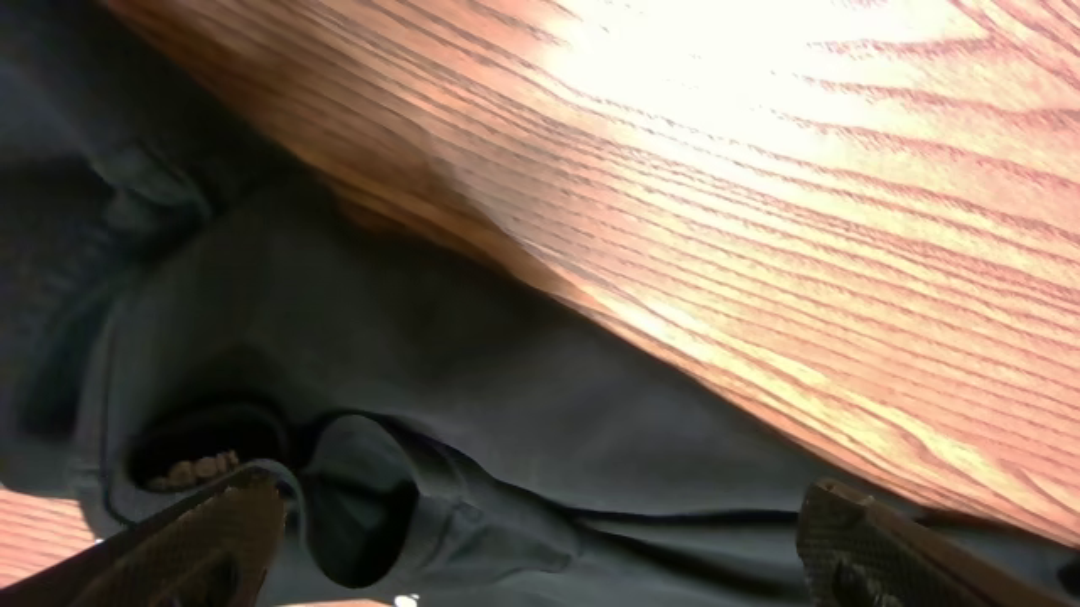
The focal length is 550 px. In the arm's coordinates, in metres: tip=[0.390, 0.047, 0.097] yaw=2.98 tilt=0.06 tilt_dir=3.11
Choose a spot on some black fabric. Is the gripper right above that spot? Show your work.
Black fabric: at (527, 472)
Where the gripper would land: (523, 271)
Offset right in the image ~ 0.001 m
Offset up in the image ~ -0.089 m
Image right, in the arm's axes = (cos(yaw), sin(yaw)) = (cos(2.98), sin(2.98)) = (-0.987, 0.161)
Image up, in the arm's axes = (-sin(yaw), cos(yaw)) = (-0.161, -0.987)
Move = offset right * image right + offset up * image up = 0.001 * (-0.987, 0.161) + (-0.089) * (-0.161, -0.987) = (0.013, 0.088) m
Goal = tip + move = (0.390, 0.047) + (0.013, 0.088) = (0.403, 0.135) m
Length of the move = sqrt(0.013**2 + 0.088**2) = 0.089 m
Lined up (within 0.02 m)? 0.089 >= 0.02, so no
